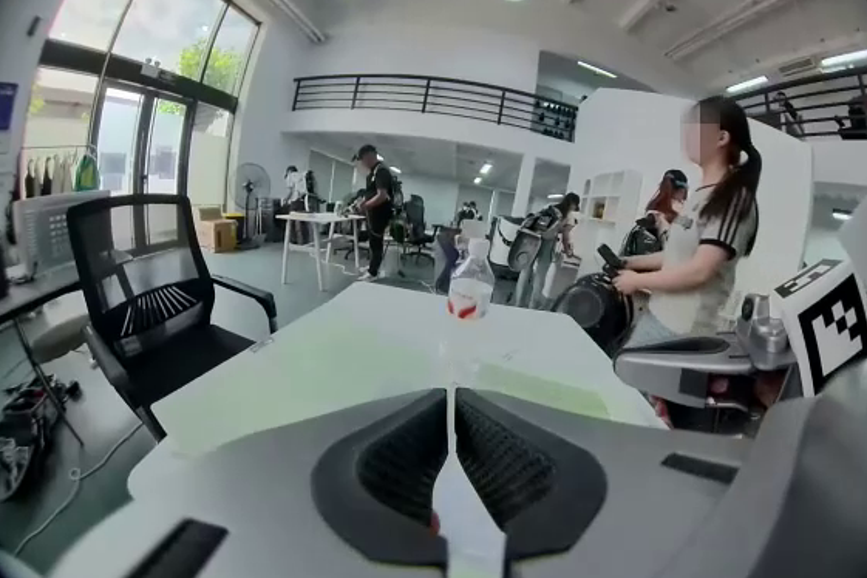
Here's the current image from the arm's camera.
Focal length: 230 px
- Whats the length of the bottle at (470, 292)
Give it in cm. Number only.
= 12.6
- Ignore everything else; how wide is the bottle at (470, 292), in cm? Number only.
= 6.9
- Need depth of the bottle at (470, 292) from the camera. Give it in cm. Number only.
= 35.9
